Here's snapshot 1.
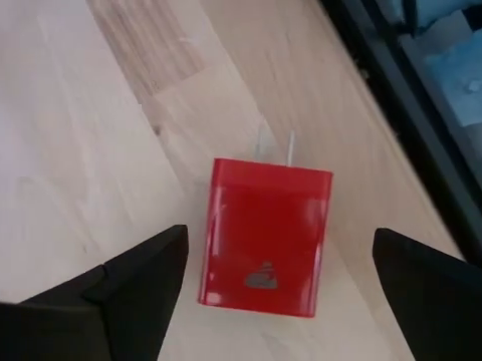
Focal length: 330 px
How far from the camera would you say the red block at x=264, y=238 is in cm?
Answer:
11.9 cm from the camera.
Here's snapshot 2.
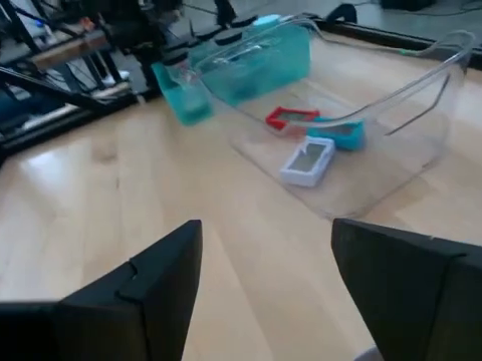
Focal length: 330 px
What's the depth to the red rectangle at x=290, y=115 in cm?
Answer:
The depth is 42.4 cm.
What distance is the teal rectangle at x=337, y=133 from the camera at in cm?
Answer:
Maybe 36.3 cm.
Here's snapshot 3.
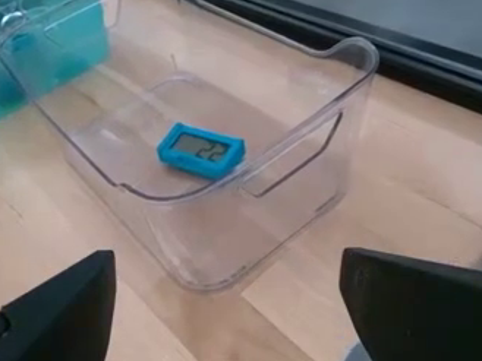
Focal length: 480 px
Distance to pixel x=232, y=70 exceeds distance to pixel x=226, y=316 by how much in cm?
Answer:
I'd say 18.2 cm.
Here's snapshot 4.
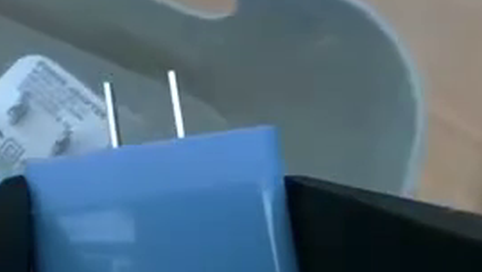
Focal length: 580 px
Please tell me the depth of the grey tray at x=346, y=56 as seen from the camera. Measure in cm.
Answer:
Depth: 13.7 cm.
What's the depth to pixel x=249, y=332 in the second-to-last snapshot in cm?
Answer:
Depth: 28.7 cm.
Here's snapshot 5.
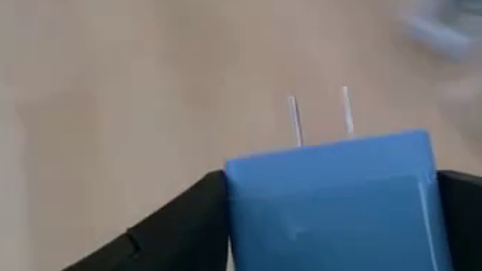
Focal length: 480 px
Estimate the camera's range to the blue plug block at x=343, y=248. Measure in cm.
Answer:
9.1 cm or so.
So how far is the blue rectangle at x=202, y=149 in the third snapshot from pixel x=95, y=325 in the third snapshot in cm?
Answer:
Around 29.9 cm, point to point.
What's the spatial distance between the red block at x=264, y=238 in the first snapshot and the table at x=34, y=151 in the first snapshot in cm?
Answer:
11.4 cm
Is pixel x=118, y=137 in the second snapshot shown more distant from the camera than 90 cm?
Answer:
No
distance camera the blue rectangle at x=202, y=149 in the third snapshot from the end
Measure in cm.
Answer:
Estimated at 38.2 cm.
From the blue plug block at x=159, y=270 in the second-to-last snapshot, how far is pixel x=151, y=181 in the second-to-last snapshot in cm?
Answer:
Close to 1.4 cm.
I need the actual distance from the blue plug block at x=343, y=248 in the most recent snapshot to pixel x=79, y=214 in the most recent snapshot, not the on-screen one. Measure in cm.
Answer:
It's about 19.9 cm.
